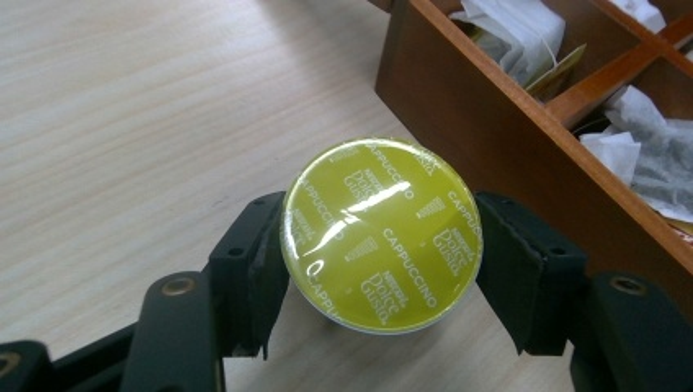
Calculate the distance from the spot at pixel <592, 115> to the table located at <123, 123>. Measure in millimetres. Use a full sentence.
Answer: The spot at pixel <592, 115> and the table located at <123, 123> are 182 mm apart.
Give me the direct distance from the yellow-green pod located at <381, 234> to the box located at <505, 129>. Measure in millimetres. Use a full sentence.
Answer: Measured in 3D, the distance from the yellow-green pod located at <381, 234> to the box located at <505, 129> is 59 mm.
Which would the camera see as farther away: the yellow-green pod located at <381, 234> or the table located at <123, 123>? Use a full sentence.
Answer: Between the yellow-green pod located at <381, 234> and the table located at <123, 123>, the greater distance from the camera belongs to the table.
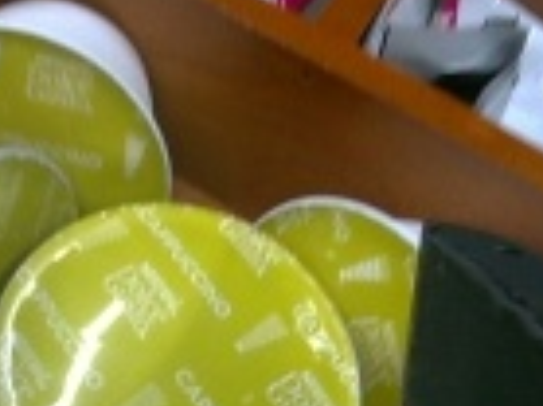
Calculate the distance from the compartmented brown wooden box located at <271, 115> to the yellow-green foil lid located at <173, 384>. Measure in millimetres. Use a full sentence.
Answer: The compartmented brown wooden box located at <271, 115> and the yellow-green foil lid located at <173, 384> are 55 mm apart.
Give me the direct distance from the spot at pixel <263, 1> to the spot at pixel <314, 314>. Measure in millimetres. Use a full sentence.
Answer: Measured in 3D, the distance from the spot at pixel <263, 1> to the spot at pixel <314, 314> is 53 mm.
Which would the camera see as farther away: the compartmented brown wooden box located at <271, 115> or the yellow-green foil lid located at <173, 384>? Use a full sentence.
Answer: Between the compartmented brown wooden box located at <271, 115> and the yellow-green foil lid located at <173, 384>, the greater distance from the camera belongs to the compartmented brown wooden box.
